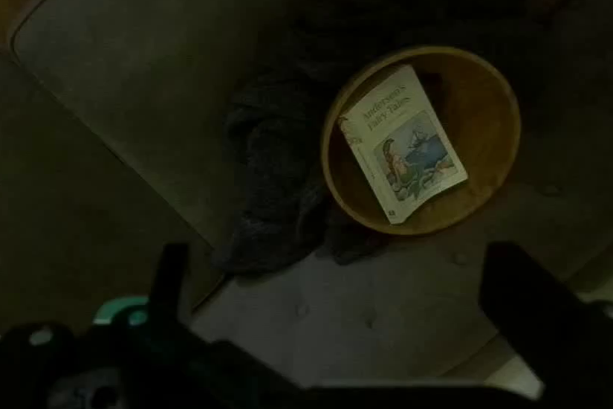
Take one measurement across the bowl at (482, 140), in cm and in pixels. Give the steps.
Physical span ~ 28.2 cm
Edges: (325, 184), (515, 97)
Span in pixels = sqrt((515 - 325)**2 + (184 - 97)**2) = 209 px
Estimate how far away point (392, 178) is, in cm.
81.5
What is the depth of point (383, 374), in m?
0.770
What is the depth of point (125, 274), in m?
0.943
